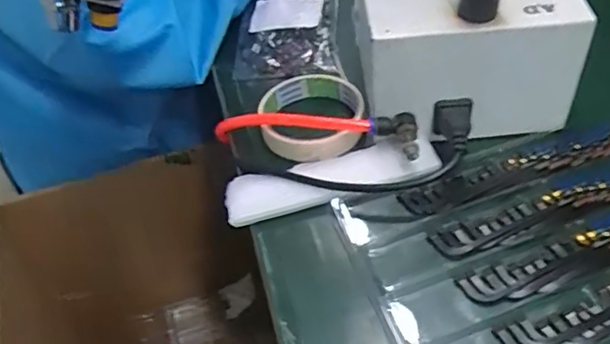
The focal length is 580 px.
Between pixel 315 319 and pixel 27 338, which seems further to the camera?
pixel 27 338

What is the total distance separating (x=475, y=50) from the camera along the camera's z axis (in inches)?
15.86

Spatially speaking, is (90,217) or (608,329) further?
(90,217)

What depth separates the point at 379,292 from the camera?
0.381 metres

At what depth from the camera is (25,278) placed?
0.832m

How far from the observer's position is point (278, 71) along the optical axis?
56.0 cm

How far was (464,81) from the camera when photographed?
42.4 cm

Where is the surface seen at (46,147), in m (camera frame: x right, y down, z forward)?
(-0.334, -0.031, 0.799)

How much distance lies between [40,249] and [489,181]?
2.051 feet

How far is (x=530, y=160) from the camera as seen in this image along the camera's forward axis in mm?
441

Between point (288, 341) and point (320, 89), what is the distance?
0.237 m

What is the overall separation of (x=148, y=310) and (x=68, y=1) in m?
0.661

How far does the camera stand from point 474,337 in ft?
1.138

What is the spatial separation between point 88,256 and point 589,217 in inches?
26.30

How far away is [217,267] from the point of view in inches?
37.25

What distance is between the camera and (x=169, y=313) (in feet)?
3.208

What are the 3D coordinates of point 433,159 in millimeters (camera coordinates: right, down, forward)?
(104, -10, 465)

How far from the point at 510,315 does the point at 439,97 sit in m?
0.170

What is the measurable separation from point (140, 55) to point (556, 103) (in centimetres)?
36.4

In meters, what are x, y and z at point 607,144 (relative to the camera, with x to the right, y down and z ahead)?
(0.240, -0.022, 0.444)

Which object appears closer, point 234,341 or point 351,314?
point 351,314

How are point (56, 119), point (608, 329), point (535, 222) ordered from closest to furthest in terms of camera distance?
point (608, 329)
point (535, 222)
point (56, 119)

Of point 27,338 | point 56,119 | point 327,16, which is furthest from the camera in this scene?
point 27,338
